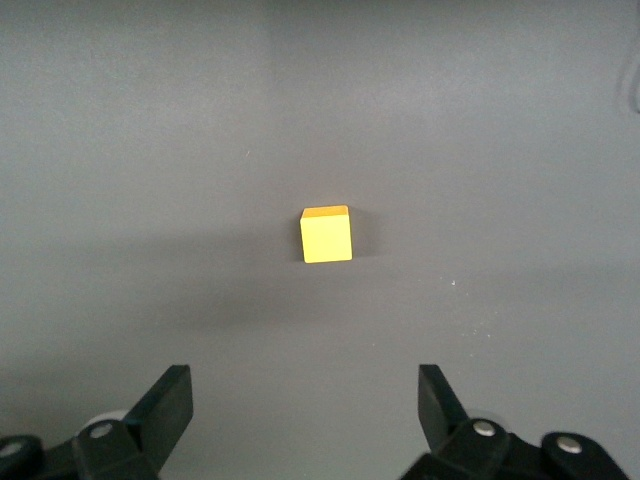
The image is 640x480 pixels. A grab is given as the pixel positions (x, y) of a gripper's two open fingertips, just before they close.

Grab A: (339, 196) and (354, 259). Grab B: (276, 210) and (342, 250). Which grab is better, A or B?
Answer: A

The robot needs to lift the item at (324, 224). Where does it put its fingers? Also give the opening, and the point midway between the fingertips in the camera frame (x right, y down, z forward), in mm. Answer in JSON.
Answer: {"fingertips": [[295, 233], [358, 229]], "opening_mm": 70, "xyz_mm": [5, -11, 429]}

